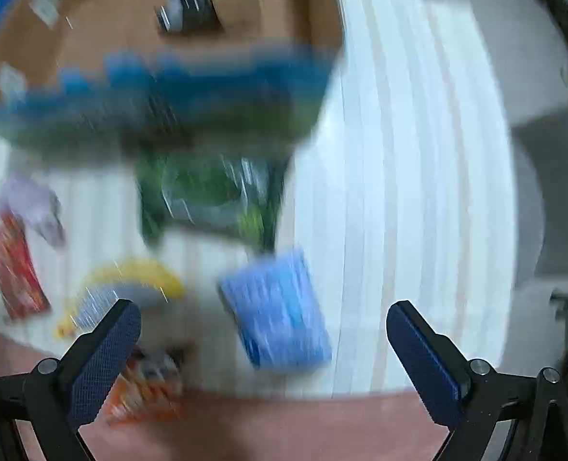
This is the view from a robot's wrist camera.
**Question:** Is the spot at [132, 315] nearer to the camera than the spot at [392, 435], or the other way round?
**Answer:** the spot at [132, 315]

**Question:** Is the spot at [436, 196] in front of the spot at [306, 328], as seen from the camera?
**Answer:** no

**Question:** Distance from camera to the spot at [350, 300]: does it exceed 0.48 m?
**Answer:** no

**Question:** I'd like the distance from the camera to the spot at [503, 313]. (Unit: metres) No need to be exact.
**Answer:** 0.26 m

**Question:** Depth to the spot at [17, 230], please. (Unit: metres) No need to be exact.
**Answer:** 0.23 m

